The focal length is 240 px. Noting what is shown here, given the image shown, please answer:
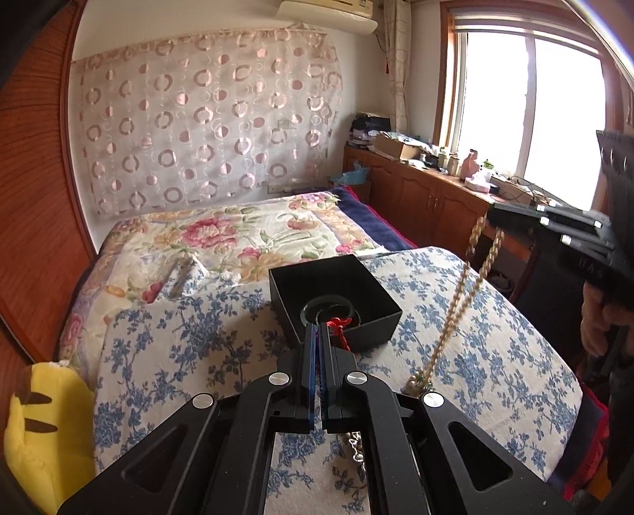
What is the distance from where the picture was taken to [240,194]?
199.0 cm

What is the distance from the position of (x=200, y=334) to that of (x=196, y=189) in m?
1.875

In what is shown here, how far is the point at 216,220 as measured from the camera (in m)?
1.164

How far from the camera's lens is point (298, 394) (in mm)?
74

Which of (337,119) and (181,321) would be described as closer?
(181,321)

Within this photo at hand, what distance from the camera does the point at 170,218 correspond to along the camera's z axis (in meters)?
1.148

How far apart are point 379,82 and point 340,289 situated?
2.443 meters

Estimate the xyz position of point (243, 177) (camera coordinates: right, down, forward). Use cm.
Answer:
(-62.6, -78.9, 191.8)

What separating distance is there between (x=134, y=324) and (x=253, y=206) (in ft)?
3.707

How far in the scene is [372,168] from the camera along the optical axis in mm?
1882

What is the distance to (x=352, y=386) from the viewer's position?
0.239ft

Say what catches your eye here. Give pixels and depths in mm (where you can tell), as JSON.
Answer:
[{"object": "green bangle", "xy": [327, 307]}, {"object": "blue-flowered bedspread", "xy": [190, 341], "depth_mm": 276}, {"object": "silver chain", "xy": [357, 448]}, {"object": "yellow plush toy", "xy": [44, 432]}]

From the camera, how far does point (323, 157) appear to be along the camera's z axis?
2079mm

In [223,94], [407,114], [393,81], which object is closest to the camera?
[223,94]

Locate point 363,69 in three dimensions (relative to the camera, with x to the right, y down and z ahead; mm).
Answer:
(443, -1894, 1694)

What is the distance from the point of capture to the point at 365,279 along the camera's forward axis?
32.9cm

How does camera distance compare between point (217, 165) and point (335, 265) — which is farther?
point (217, 165)

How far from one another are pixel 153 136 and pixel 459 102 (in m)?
2.472
